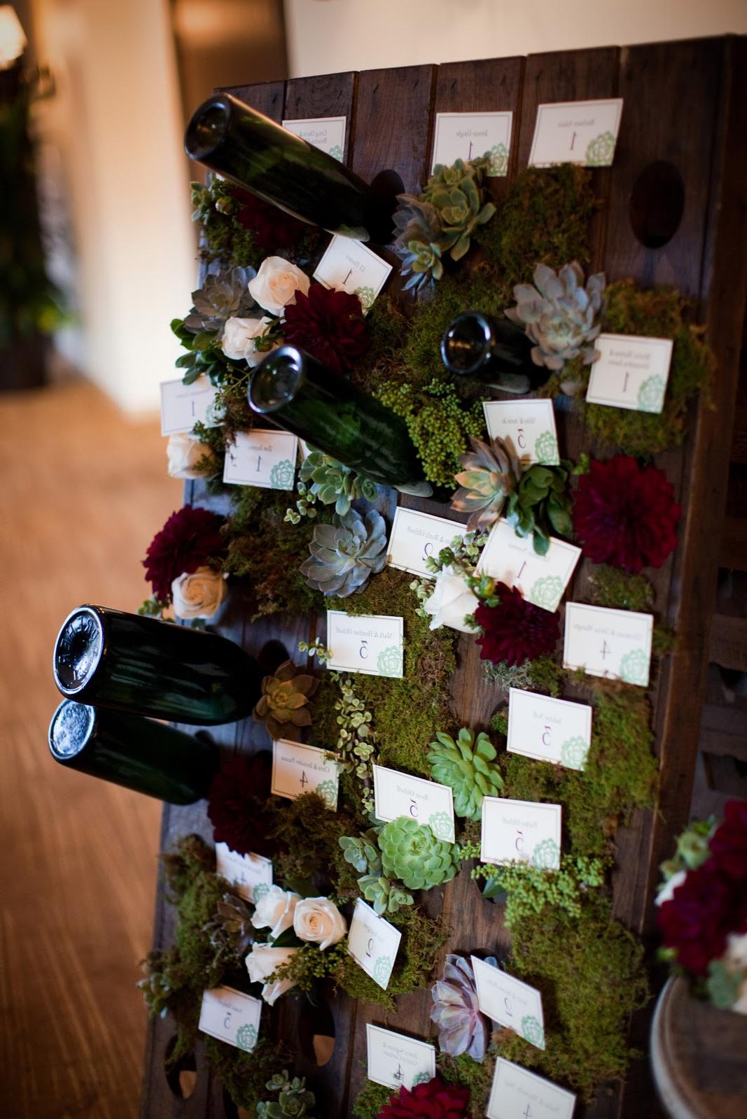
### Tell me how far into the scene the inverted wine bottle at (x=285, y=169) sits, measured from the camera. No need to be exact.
About 5 feet.

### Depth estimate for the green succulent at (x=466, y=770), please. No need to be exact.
About 5 feet.

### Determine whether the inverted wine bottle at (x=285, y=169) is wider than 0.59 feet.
No.

